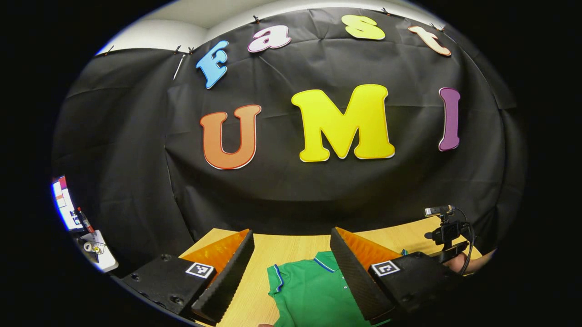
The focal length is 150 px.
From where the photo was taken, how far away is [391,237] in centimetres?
35.5

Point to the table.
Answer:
(281, 250)
